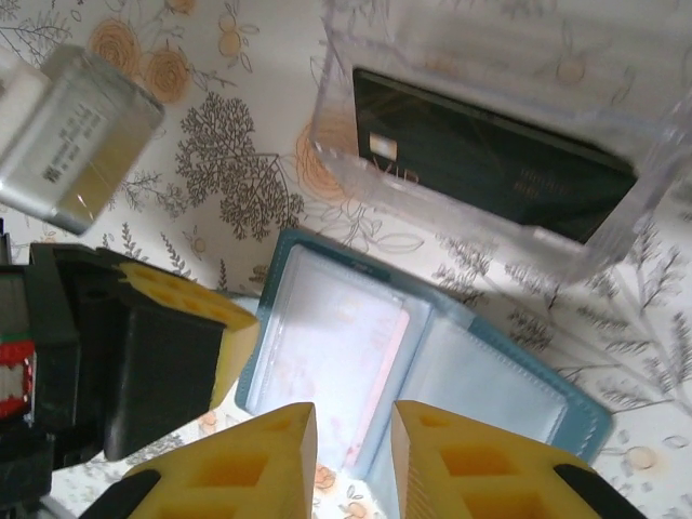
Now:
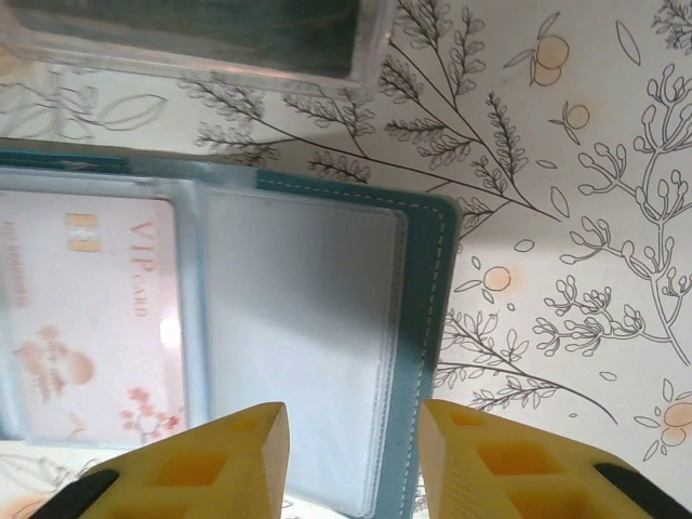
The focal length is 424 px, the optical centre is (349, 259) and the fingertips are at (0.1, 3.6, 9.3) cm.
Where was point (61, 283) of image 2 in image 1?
[320, 334]
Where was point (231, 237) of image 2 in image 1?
[440, 351]
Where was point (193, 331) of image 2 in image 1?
[387, 396]
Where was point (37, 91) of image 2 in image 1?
[347, 214]
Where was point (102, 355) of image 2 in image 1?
[324, 387]
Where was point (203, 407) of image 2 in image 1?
[373, 450]
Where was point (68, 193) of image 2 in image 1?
[349, 283]
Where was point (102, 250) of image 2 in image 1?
[354, 324]
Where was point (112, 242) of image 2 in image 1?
[362, 322]
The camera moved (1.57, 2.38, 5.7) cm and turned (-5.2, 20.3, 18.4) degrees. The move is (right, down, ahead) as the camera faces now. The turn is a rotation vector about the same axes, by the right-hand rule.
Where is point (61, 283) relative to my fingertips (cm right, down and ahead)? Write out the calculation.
Match in image 1: (320, 334)
Lens distortion: small
Without the rotation = (320, 334) rotated by (5.2, -20.3, -18.4) degrees = (184, 330)
Disparity in x = 184 - 61 = 123 px
Pixels from centre = 184 - 349 = -165 px
Depth = (focal length * move right - pixels from centre * move ahead) / disparity = (424 * 1.57 - (-165) * 5.7) / 123 = (665.68 - (-940.5)) / 123 = 1606.18 / 123 = 13.1 cm
Right of the camera = (x - centre x) * depth / focal length = (61 - 349) * 13.1 / 424 = -8.9 cm
Down from the camera = (y - centre y) * depth / focal length = (283 - 259) * 13.1 / 424 = 0.7 cm
From the fingertips = (right, down, depth) - fingertips = (-8.9, 0.7, 13.1) - (0.1, 3.6, 9.3) = (-9.0, -2.9, 3.8) cm
Would closing now pinch that exact spot? no
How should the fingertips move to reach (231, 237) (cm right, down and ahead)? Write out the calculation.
Match in image 1: (440, 351)
Lens distortion: small
Without the rotation = (440, 351) rotated by (5.2, -20.3, -18.4) degrees = (308, 302)
Disparity in x = 308 - 231 = 77 px
Pixels from centre = 308 - 349 = -41 px
Depth = (focal length * move right - pixels from centre * move ahead) / disparity = (424 * 1.57 - (-41) * 5.7) / 77 = (665.68 - (-233.7)) / 77 = 899.38 / 77 = 11.7 cm
Right of the camera = (x - centre x) * depth / focal length = (231 - 349) * 11.7 / 424 = -3.3 cm
Down from the camera = (y - centre y) * depth / focal length = (237 - 259) * 11.7 / 424 = -0.6 cm
From the fingertips = (right, down, depth) - fingertips = (-3.3, -0.6, 11.7) - (0.1, 3.6, 9.3) = (-3.4, -4.2, 2.4) cm
Would closing now pinch that exact spot? no
